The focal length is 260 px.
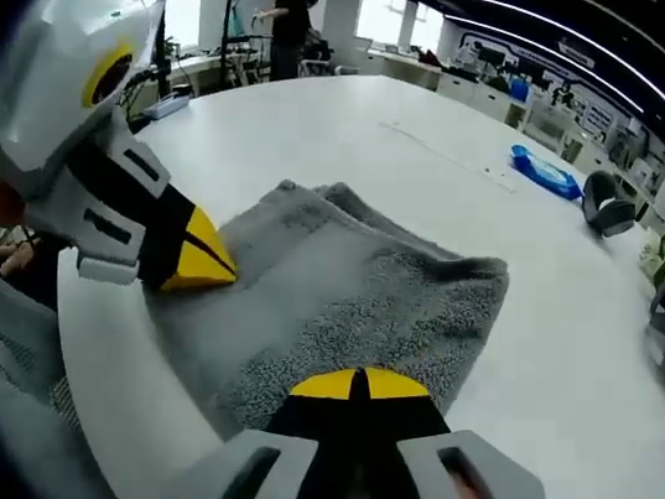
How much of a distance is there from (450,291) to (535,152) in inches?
28.45

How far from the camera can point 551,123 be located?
1597mm

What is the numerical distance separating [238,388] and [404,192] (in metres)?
0.256

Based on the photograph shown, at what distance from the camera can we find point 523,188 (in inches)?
13.94

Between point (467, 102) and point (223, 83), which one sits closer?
point (223, 83)

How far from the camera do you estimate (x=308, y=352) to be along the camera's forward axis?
5.04 inches

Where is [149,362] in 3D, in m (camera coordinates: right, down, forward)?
(-0.124, 0.074, 0.131)

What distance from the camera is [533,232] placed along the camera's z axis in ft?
0.876

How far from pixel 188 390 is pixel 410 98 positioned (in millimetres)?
845

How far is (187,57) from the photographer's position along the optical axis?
2.043 m

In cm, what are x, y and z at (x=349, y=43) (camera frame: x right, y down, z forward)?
(12.8, -207.9, 204.0)

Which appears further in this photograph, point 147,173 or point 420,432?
point 147,173

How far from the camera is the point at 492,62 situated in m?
3.649

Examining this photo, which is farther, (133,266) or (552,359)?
(552,359)

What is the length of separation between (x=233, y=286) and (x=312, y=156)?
0.742ft

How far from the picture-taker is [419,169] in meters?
0.335

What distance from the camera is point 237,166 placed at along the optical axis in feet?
0.984
